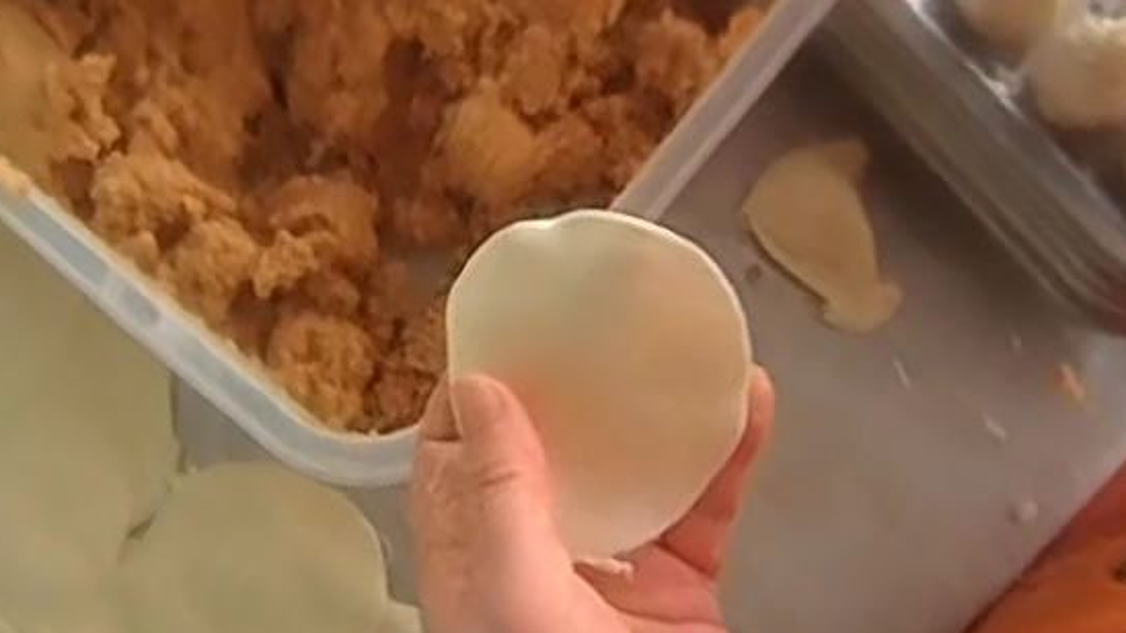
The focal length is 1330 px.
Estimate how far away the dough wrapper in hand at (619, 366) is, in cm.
33.0
